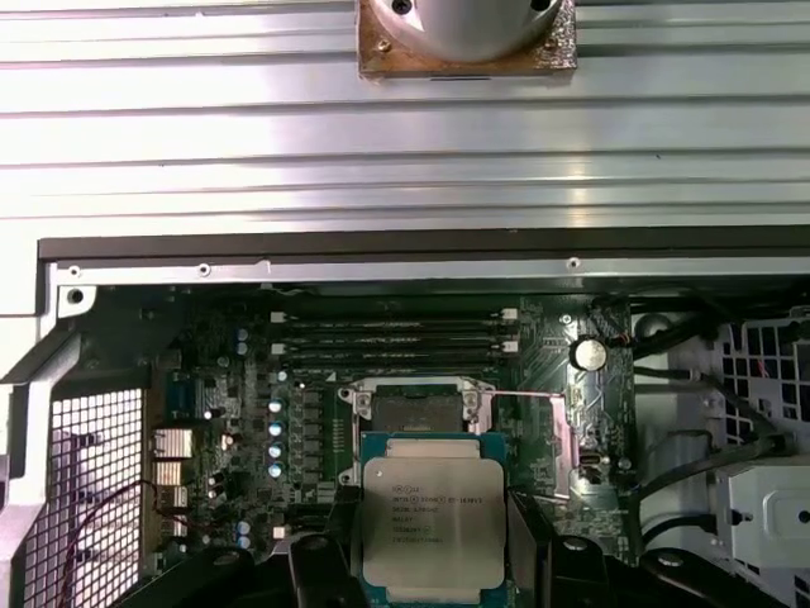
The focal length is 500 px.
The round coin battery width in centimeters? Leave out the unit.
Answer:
2.4
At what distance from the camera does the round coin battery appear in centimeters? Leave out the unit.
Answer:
32.5
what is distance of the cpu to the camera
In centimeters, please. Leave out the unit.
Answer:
15.3
